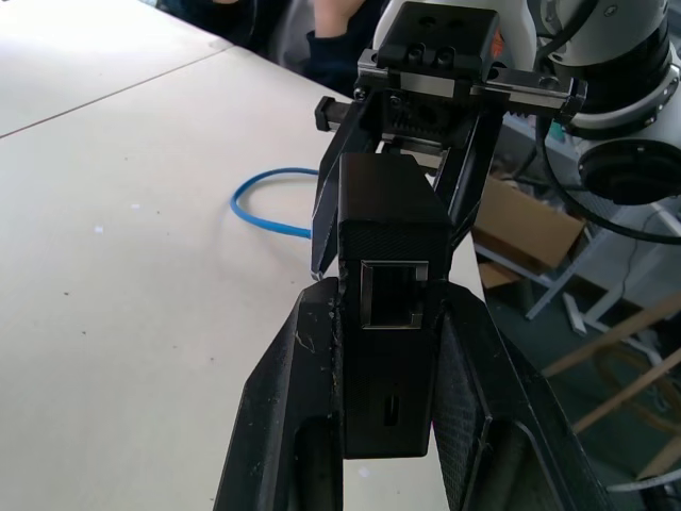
length estimate for the small black box	2.8in
the small black box_width	0.8in
